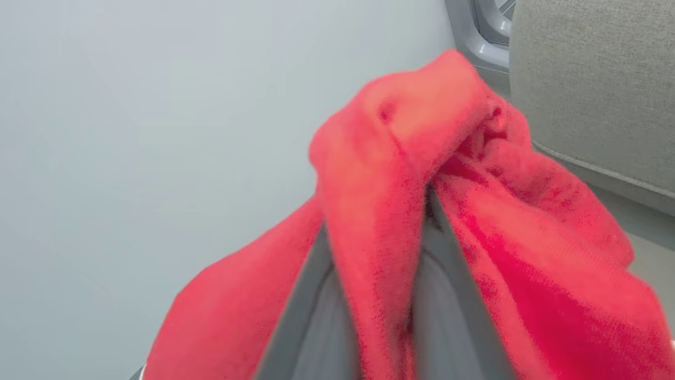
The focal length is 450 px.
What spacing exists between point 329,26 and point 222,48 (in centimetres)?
15.4

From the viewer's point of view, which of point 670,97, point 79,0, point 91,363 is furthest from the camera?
point 91,363

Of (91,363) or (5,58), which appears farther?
(91,363)

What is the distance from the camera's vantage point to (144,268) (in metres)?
0.56

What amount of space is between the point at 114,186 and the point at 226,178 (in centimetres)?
13.0

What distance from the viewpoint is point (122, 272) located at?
0.54 meters

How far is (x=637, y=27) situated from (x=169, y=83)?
0.46 m

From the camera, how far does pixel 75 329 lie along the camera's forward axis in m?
0.54

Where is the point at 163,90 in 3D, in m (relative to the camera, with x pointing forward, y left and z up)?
(0.480, 0.185, 0.108)

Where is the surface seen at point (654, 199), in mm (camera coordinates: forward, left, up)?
(462, -352, -12)

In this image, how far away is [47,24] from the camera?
389 mm

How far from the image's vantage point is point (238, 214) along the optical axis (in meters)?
0.61

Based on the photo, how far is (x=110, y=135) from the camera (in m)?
0.47

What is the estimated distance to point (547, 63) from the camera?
0.43 metres

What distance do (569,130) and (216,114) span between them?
0.41 meters

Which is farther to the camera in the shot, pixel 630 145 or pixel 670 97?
pixel 630 145

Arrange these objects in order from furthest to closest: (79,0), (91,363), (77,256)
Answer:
1. (91,363)
2. (77,256)
3. (79,0)

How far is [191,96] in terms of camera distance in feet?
1.65

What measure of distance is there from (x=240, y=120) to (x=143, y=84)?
12.3cm

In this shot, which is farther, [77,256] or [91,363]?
[91,363]

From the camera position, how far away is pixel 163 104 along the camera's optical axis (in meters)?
0.49

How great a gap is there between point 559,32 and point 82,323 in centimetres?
60.6

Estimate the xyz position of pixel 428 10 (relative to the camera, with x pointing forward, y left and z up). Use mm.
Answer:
(680, -150, 292)
